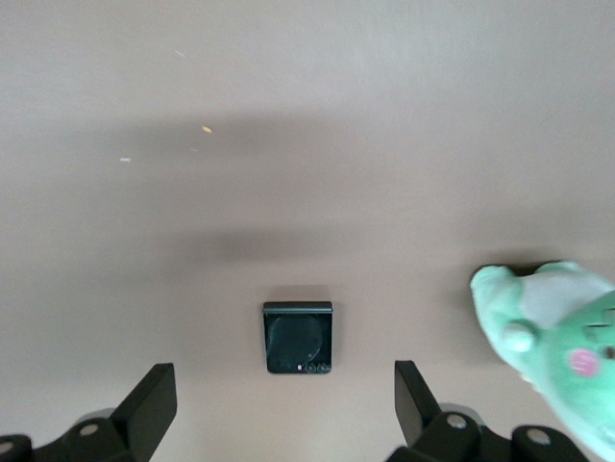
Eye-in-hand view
### How much space is there between your fingertips and the green plush?
1: 21.6 cm
2: 10.1 cm
1

